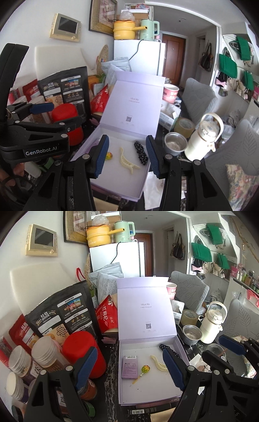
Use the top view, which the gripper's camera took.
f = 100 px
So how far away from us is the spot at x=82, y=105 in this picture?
39.8 centimeters
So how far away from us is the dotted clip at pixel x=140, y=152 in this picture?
32.3 centimeters
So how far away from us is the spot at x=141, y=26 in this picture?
72.8 centimeters
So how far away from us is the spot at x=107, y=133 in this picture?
40.8 centimeters
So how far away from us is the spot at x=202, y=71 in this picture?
171.5 centimeters
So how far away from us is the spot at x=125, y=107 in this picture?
40.4 centimeters
